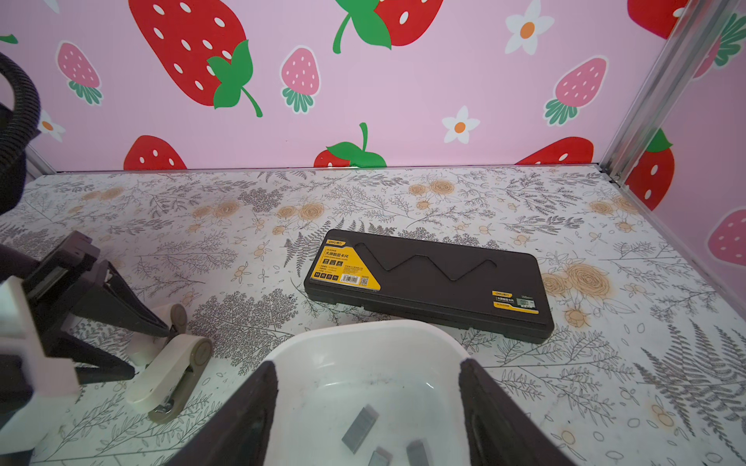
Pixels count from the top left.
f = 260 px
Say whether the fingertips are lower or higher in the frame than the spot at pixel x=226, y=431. Higher.
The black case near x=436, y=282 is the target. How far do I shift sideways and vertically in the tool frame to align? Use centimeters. 7.4 centimeters to the right, 8.5 centimeters down.
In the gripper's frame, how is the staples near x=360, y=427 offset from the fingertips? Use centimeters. 0.5 centimeters to the left, 14.0 centimeters down, 5.7 centimeters forward.
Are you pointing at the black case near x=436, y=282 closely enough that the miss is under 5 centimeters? No.
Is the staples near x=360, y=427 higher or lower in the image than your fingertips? Lower.
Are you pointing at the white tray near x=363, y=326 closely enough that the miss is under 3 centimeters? No.
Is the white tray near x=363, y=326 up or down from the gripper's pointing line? Down.
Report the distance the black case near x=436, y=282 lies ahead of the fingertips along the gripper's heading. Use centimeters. 15.8 centimeters.
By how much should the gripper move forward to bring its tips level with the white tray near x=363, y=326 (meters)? 0.088 meters.
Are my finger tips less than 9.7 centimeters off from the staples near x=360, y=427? No.
